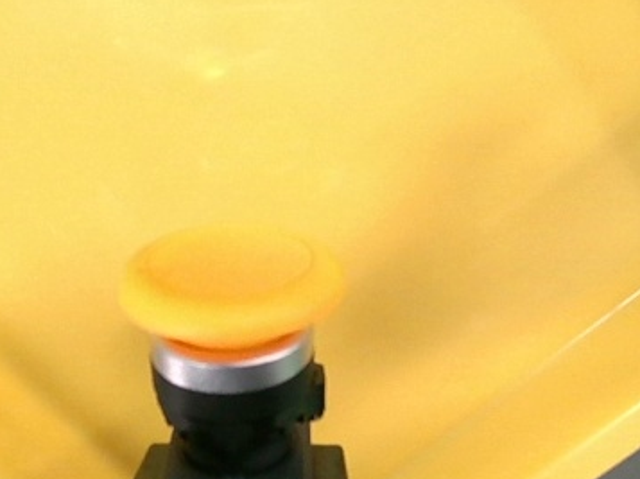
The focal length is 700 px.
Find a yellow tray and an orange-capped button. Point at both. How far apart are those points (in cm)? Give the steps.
Yellow tray: at (518, 60), depth ≈ 20.2 cm
Orange-capped button: at (208, 287), depth ≈ 12.3 cm
Gap across the image ≈ 10.3 cm
Depth gap = 20.2 - 12.3 = 7.9 cm
Total distance = √(gap across the image² + depth gap²) = √(10.3² + 7.9²) = 13.0 cm
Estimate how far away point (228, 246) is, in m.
0.137
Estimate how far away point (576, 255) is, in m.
0.221
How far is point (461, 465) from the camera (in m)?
0.230
